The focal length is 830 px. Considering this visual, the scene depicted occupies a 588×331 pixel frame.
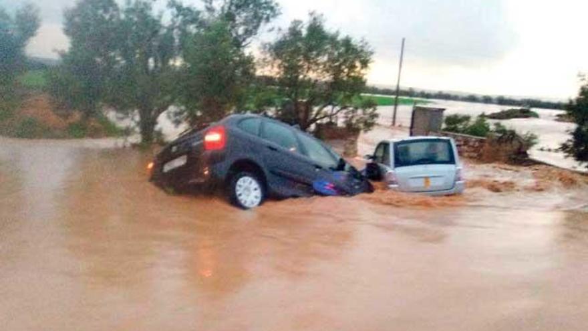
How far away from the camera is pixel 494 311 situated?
246 inches

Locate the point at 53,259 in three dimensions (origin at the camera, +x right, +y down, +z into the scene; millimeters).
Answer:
(-2146, 833, 7418)

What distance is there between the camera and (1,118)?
25750 mm

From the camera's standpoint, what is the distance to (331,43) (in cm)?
2225

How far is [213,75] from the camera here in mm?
19438

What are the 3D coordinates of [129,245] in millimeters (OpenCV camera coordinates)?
(-1632, 788, 8250)

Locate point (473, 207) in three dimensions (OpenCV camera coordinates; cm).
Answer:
(276, 65, 1279)

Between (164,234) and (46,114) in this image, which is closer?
(164,234)

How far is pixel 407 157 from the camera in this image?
44.2 ft

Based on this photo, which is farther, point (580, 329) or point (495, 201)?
point (495, 201)

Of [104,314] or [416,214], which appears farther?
[416,214]

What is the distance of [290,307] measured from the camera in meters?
6.16

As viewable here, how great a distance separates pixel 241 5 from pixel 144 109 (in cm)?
481

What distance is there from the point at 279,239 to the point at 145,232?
1464mm

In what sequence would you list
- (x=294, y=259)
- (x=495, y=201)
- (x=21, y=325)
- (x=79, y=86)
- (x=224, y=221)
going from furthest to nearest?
(x=79, y=86)
(x=495, y=201)
(x=224, y=221)
(x=294, y=259)
(x=21, y=325)

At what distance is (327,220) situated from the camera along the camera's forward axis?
10469 millimetres

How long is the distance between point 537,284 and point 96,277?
12.4 feet

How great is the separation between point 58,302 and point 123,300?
0.46 m

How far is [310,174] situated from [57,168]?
5.62 metres

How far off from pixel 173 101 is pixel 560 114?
11705 mm

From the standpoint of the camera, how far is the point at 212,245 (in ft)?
27.9

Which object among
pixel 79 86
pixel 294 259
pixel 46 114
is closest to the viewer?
pixel 294 259

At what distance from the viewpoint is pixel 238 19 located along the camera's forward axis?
23.3 m
